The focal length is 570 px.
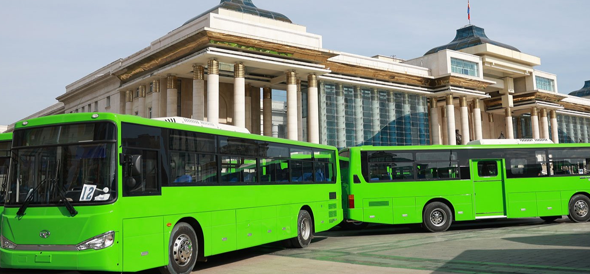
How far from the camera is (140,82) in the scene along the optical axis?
42.0 metres

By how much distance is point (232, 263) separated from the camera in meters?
11.6

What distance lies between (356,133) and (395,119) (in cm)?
484

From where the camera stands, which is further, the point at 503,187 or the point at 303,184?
the point at 503,187

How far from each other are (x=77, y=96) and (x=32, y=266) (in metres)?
49.9

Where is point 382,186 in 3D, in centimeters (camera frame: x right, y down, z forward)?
(253, 143, 1629)

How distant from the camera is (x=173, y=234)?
31.2 feet

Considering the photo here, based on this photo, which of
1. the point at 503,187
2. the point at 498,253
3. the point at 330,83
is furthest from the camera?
the point at 330,83

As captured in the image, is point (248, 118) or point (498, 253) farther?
point (248, 118)

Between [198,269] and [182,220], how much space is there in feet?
4.80

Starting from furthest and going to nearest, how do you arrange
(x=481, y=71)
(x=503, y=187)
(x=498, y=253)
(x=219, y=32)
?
(x=481, y=71) > (x=219, y=32) > (x=503, y=187) > (x=498, y=253)

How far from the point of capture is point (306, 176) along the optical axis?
14.0 metres

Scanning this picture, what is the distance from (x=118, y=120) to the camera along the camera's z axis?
28.2ft

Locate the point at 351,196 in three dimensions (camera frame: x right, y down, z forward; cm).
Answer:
(162, 173, 1627)

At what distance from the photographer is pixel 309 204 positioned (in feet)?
46.2

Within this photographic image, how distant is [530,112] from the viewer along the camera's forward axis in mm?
60156

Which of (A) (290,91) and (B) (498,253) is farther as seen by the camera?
(A) (290,91)

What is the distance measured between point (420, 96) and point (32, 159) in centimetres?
4161

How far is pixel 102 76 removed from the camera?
47967mm

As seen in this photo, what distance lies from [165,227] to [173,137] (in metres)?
1.51

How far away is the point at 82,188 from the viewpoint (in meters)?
8.43

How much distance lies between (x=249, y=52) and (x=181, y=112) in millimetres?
8849

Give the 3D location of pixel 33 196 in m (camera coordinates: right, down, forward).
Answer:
(-3.83, 0.87, 8.74)
